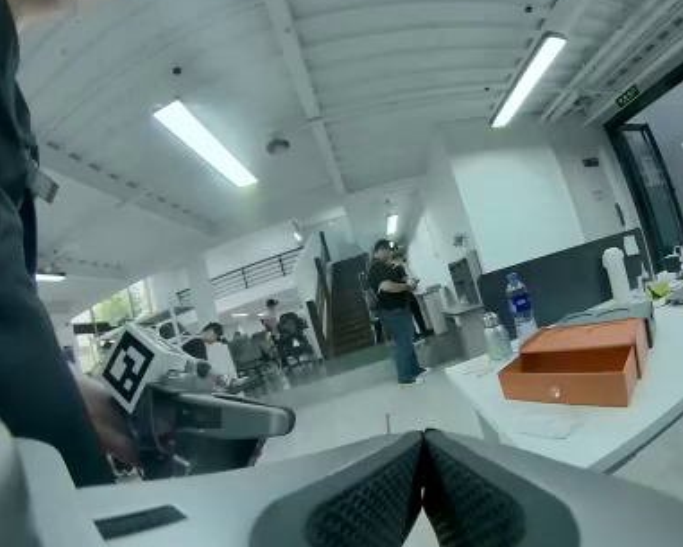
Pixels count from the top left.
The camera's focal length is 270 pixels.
distance camera to the point at (x=597, y=384) (cm): 25
the point at (x=633, y=155) observed depth (cm): 233
the point at (x=515, y=121) z-depth (cm): 285
